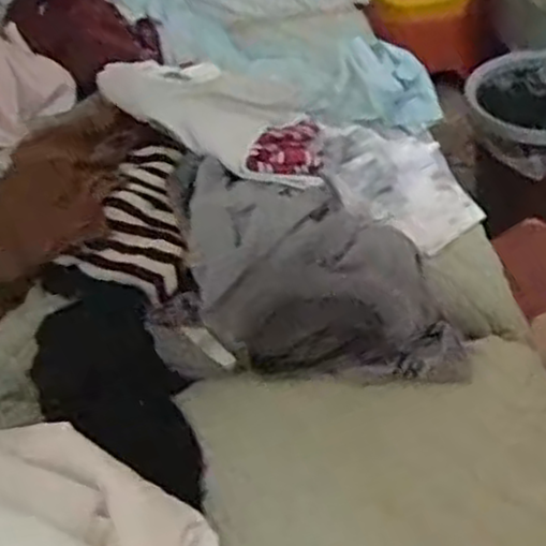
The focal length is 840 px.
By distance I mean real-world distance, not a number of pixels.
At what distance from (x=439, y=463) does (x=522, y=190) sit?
1.079 metres

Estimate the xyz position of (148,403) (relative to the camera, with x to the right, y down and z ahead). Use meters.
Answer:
(-0.114, 0.120, 0.764)

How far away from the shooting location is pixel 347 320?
776 mm

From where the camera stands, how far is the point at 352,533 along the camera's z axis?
672mm

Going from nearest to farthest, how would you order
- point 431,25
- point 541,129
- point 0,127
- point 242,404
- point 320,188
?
point 242,404 < point 320,188 < point 0,127 < point 541,129 < point 431,25

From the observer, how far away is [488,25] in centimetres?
171.1

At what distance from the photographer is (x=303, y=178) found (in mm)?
851

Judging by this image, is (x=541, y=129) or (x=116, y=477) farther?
(x=541, y=129)

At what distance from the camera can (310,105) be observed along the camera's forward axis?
98.1cm

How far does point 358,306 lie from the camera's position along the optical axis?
780mm

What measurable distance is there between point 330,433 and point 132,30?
2.071 feet

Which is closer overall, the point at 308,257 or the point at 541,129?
the point at 308,257

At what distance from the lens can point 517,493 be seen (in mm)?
695

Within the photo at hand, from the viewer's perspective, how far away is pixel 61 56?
1.070 meters

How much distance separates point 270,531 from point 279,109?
1.456 feet

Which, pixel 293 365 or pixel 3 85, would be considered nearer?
pixel 293 365

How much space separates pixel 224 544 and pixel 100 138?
1.555ft

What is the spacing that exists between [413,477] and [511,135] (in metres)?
0.764

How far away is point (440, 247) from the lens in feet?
2.952

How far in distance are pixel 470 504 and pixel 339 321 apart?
0.193 metres

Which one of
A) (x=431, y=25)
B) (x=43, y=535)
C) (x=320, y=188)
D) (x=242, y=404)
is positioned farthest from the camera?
(x=431, y=25)

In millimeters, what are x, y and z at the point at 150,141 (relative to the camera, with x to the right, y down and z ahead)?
(-135, -146, 920)

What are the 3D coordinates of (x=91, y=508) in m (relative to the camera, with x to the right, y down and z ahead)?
(-0.139, 0.181, 0.638)
